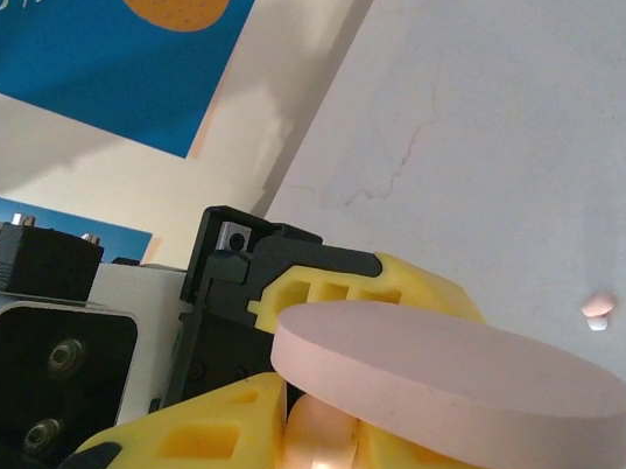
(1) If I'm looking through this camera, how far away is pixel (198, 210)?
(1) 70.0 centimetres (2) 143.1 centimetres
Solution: 1
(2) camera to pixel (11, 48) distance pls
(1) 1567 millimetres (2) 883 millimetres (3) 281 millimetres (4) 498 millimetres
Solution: 4
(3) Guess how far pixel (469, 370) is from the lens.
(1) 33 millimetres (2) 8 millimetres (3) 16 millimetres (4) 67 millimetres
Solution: 4
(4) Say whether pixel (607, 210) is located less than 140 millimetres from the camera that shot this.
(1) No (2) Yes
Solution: 1
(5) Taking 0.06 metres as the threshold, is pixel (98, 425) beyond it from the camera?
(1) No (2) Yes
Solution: 2
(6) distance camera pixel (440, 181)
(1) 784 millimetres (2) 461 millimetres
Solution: 2
